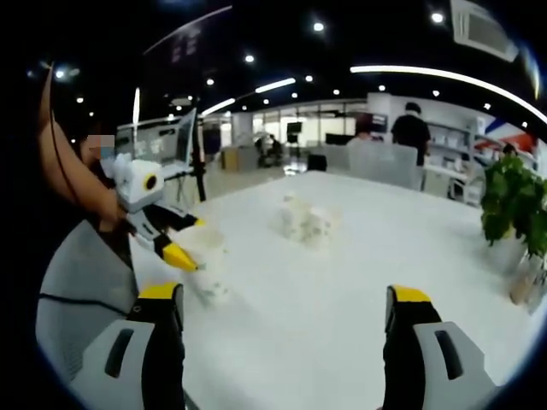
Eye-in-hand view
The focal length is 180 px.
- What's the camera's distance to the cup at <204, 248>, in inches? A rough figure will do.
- I'd say 8in.
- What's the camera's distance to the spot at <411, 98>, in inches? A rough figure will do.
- I'd say 127in.
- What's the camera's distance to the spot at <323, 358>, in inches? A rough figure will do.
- I'd say 6in.
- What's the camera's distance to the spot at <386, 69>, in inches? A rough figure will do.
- I'd say 87in.
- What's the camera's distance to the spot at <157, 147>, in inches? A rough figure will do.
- I'd say 192in.
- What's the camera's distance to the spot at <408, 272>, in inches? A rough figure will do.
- I'd say 12in.
